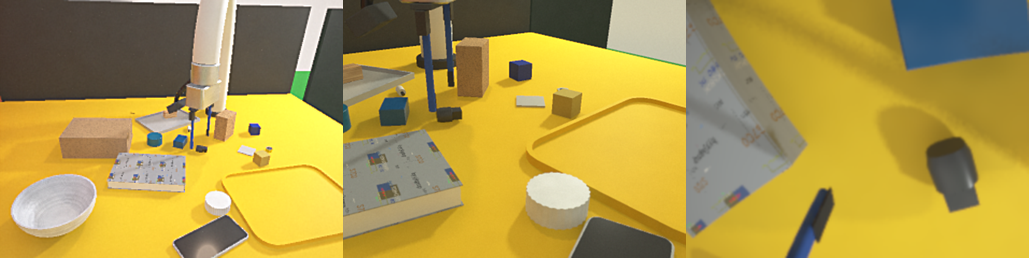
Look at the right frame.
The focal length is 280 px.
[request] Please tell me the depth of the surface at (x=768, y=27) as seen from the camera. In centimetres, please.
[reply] 13.0
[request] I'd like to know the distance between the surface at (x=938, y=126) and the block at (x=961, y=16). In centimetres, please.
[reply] 5.9
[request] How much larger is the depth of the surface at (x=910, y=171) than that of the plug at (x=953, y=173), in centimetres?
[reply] 2.7
